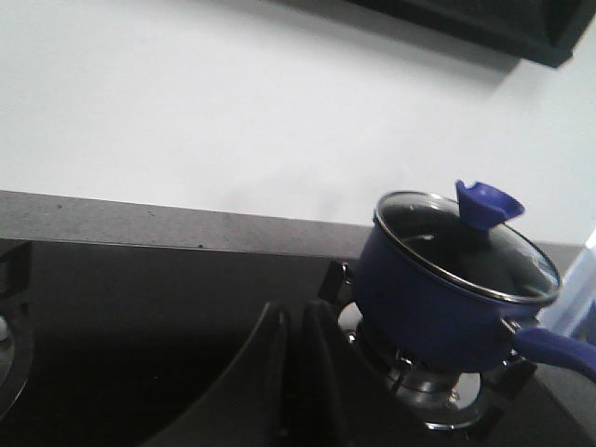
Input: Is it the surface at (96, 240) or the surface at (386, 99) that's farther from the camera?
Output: The surface at (386, 99)
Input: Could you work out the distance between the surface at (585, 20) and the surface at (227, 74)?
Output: 434 millimeters
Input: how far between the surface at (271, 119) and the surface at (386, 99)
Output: 160 millimeters
